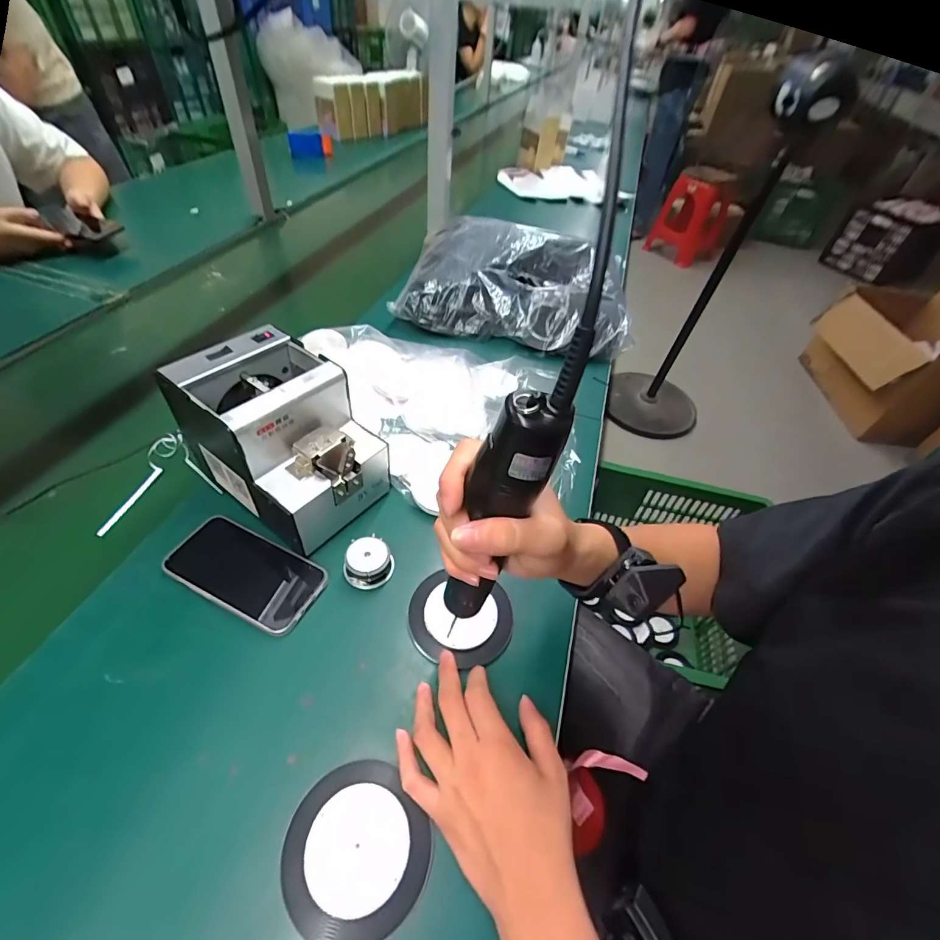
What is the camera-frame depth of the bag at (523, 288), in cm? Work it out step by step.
Opposite edges: (399, 292), (628, 332)
Actual span across the view ≈ 43.0 cm
Apparent span = sqrt((628 - 399)^2 + (332 - 292)^2) = 232 px
Focal length ≈ 440 px
Distance from the camera = focal length * actual span / apparent span = 440 * 43.0 / 232 = 81.6 cm
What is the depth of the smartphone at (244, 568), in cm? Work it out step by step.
Opposite edges: (185, 539), (308, 608)
Actual span across the view ≈ 13.9 cm
Apparent span = sqrt((308 - 185)^2 + (608 - 539)^2) = 141 px
Distance from the camera = focal length * actual span / apparent span = 440 * 13.9 / 141 = 43.4 cm
